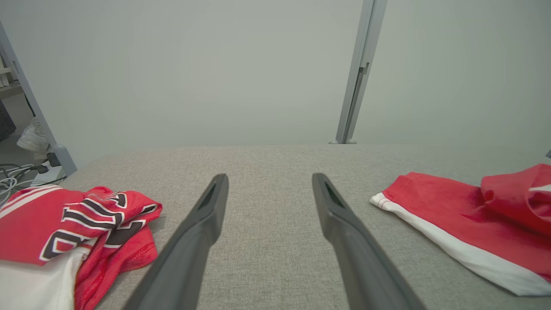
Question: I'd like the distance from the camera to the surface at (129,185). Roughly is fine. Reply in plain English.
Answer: From where the picture was taken, the surface at (129,185) is about 32 centimeters away.

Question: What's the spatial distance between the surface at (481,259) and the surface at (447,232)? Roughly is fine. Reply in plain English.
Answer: The surface at (481,259) and the surface at (447,232) sit about 4 centimeters from each other.

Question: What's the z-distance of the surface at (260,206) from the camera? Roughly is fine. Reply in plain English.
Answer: The surface at (260,206) is at a depth of 28 centimeters.

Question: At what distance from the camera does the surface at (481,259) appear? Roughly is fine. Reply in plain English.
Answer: Seen from the camera, the surface at (481,259) lies at a depth of 20 centimeters.

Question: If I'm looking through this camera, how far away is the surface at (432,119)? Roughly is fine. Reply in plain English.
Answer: Seen from the camera, the surface at (432,119) lies at a depth of 79 centimeters.

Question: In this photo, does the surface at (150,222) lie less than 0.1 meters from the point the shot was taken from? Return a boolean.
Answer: False

